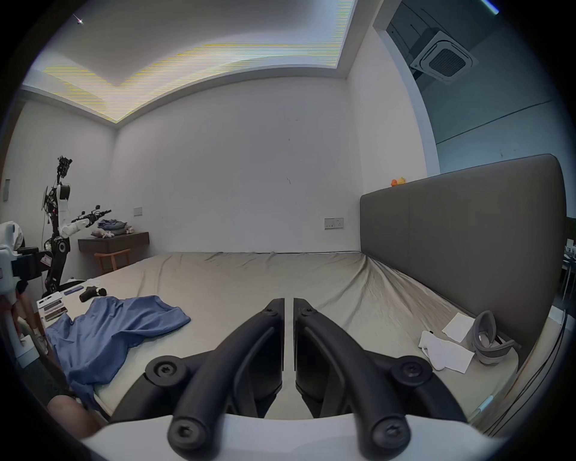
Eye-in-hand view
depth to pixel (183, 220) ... 151 centimeters
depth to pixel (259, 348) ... 6 centimeters
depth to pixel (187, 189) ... 148 centimeters
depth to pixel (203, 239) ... 152 centimeters
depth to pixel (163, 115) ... 139 centimeters
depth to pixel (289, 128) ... 141 centimeters
